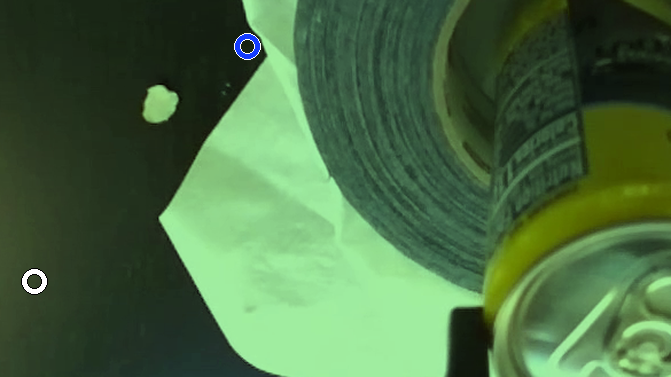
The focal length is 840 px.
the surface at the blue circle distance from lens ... 28.3 centimeters
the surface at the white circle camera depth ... 35.7 centimeters
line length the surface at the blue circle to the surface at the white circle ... 14.3 centimeters
